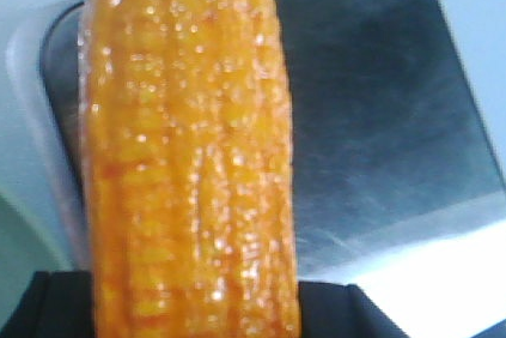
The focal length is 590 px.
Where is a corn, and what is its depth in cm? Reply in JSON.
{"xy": [193, 236], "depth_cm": 8.8}
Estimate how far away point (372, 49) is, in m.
0.193
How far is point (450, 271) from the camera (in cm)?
19.1
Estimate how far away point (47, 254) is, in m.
0.164
